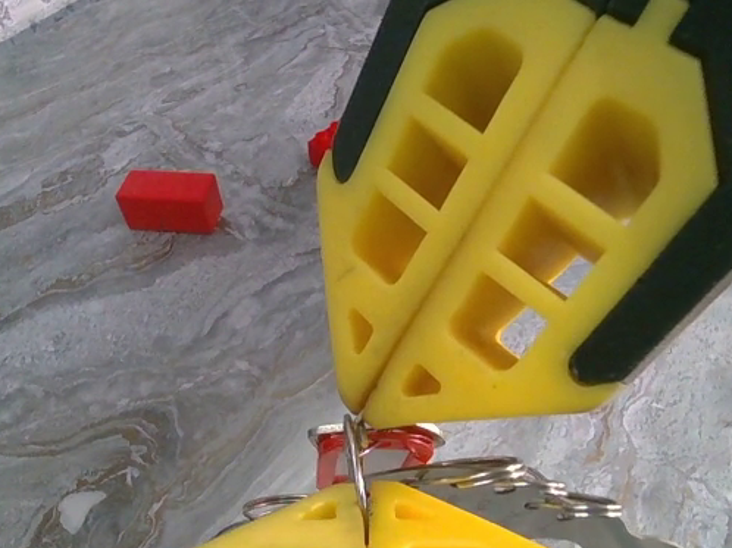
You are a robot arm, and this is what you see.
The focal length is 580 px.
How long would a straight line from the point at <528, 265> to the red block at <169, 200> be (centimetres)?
33.1 cm
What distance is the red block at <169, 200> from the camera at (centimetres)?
36.9 cm
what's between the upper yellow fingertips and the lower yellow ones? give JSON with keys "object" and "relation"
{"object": "silvery ring", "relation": "between the upper and lower yellow tips"}
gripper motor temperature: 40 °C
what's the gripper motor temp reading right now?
40 °C
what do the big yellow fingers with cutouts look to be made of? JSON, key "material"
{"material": "plastic or rubber"}
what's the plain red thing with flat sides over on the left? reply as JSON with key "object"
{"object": "rectangular block"}
